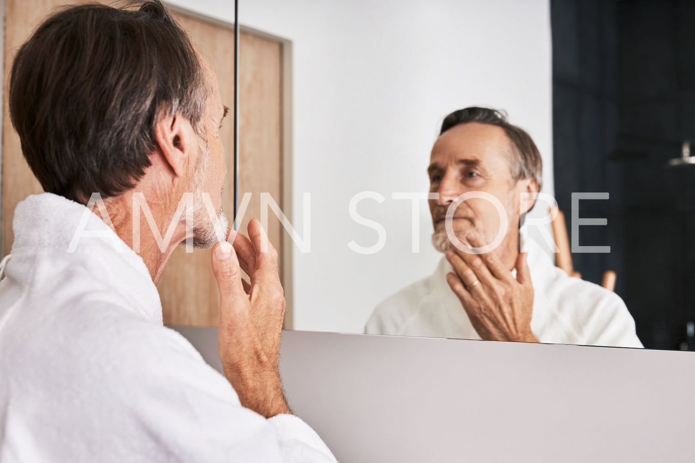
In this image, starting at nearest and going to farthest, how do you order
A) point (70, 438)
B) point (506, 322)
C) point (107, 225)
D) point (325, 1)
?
point (70, 438) < point (107, 225) < point (506, 322) < point (325, 1)

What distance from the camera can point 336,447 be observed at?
100cm

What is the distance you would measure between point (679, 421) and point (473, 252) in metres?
0.38

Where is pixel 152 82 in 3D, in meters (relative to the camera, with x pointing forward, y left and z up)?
(0.70, 0.27, 0.21)

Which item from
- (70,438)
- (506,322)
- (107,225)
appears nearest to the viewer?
(70,438)

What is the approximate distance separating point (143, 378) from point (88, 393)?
0.05 m

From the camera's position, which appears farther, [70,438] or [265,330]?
[265,330]

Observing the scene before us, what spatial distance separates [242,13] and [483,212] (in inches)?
25.8

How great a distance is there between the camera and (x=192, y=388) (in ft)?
1.56

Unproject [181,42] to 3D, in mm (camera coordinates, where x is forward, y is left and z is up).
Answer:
(780, 258, 293)

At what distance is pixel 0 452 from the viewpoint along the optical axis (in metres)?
0.47

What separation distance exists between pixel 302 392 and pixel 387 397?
20cm

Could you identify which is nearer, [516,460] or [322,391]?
[516,460]

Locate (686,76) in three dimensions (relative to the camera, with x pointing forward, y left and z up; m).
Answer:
(0.70, -0.47, 0.21)

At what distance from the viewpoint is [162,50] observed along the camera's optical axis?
0.73 meters

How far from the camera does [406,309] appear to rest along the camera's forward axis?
34.8 inches

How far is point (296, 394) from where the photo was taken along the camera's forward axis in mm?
1057

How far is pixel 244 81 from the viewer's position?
1.04m

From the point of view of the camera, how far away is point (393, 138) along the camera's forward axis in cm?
88

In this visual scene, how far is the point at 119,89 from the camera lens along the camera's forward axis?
0.67 metres

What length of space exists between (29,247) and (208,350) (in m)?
0.64

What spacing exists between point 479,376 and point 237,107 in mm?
711

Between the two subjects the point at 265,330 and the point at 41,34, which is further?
the point at 265,330
